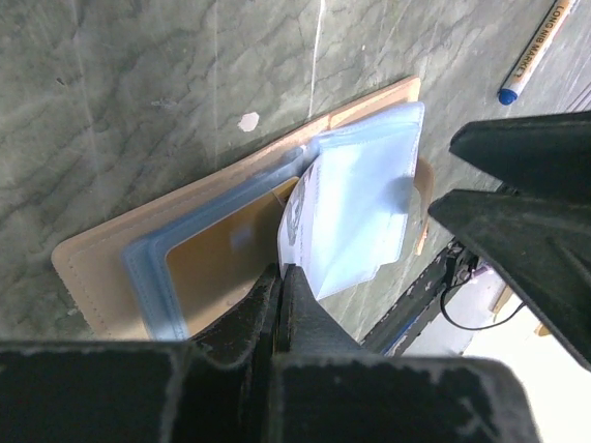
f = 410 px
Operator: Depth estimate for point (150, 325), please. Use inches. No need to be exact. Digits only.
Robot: 5
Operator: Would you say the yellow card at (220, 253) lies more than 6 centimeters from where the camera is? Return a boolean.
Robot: True
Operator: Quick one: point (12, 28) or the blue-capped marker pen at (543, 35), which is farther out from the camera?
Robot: blue-capped marker pen at (543, 35)
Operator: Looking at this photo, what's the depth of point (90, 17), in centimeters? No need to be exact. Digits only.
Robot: 8
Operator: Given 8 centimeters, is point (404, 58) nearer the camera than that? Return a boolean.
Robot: False
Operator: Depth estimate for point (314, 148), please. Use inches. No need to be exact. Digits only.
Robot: 6
